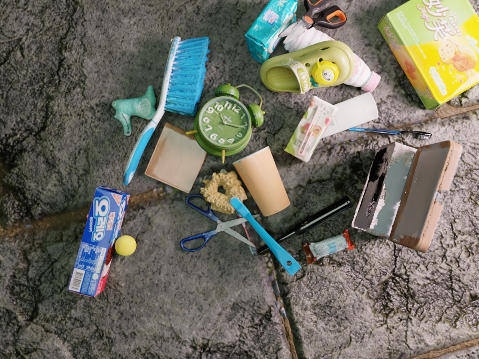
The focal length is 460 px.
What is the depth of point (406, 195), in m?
0.77
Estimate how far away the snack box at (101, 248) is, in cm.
88.9
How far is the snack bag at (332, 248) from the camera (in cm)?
91.9
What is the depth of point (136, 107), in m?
0.90
